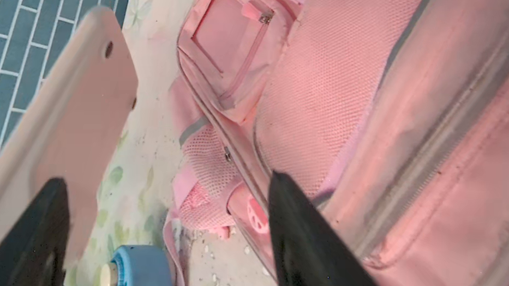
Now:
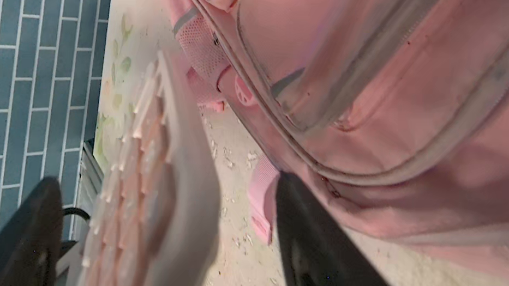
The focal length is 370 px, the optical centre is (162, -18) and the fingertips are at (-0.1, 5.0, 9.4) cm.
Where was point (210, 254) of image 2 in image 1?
out of view
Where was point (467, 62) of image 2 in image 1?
[505, 197]
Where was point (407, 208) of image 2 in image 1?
out of view
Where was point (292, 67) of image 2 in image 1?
[318, 189]
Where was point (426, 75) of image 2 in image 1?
[462, 210]
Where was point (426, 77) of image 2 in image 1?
[463, 211]
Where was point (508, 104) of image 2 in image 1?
out of view
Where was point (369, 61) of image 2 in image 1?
[405, 189]
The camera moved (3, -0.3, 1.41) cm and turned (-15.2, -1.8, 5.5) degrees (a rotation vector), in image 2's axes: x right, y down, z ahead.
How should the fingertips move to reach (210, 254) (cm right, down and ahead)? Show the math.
In image 1: out of view, so can't triangulate
Estimated depth ≈ 7.9 cm
Right of the camera ≈ 1.0 cm
Down from the camera ≈ 5.5 cm
From the fingertips = (right, down, depth) − fingertips = (1.0, 5.5, 7.9) − (-0.1, 5.0, 9.4) = (1.1, 0.5, -1.5) cm
Between the fingers? yes
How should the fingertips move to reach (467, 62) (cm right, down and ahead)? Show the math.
In image 1: (505, 197)
Lens distortion: small, but non-square pixels can throw off triangulation
Estimated depth ≈ 15.7 cm
Right of the camera ≈ 13.0 cm
Down from the camera ≈ 3.1 cm
From the fingertips = (right, down, depth) − fingertips = (13.0, 3.1, 15.7) − (-0.1, 5.0, 9.4) = (13.1, -1.9, 6.3) cm
Between the fingers? no
